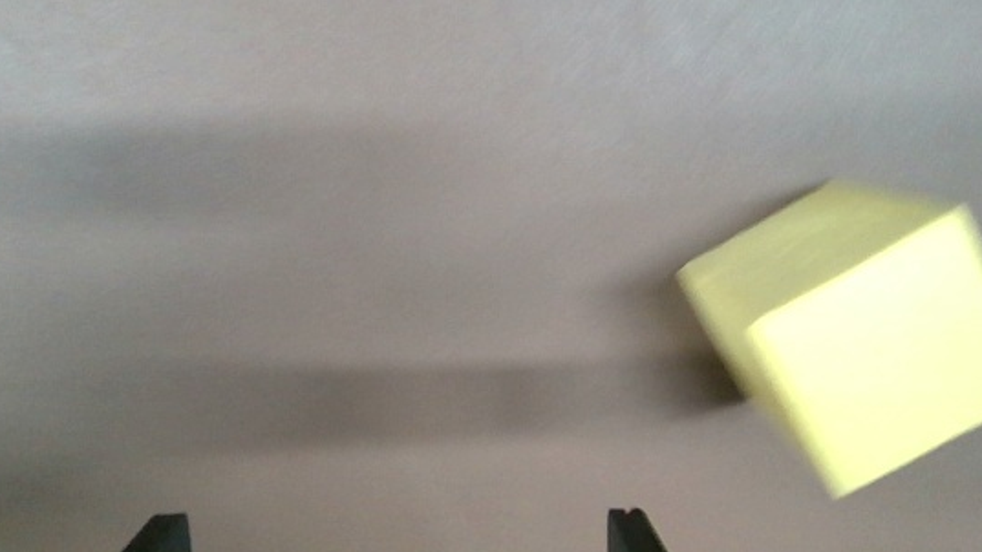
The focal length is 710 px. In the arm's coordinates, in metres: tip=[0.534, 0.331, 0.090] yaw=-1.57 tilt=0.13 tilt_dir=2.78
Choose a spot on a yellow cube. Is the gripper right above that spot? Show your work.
Yellow cube: at (854, 335)
Going straight down, the gripper lands at: (427, 368)
Error right in the picture ≈ 0.117 m
Error up in the picture ≈ 0.034 m
Picture right, in the arm's axes = (cos(yaw), sin(yaw)) = (cos(-1.57), sin(-1.57)) = (0.001, -1.000)
Picture up, in the arm's axes = (-sin(yaw), cos(yaw)) = (1.000, 0.001)
Move = error right · picture right + error up · picture up = 0.117 · (0.001, -1.000) + 0.034 · (1.000, 0.001) = (0.034, -0.117) m
Goal = tip + move = (0.534, 0.331) + (0.034, -0.117) = (0.568, 0.214) m
Length of the move = √(0.034² + (-0.117)²) = 0.122 m
Lined up (within 0.02 m)? 0.122 ≥ 0.02, so no
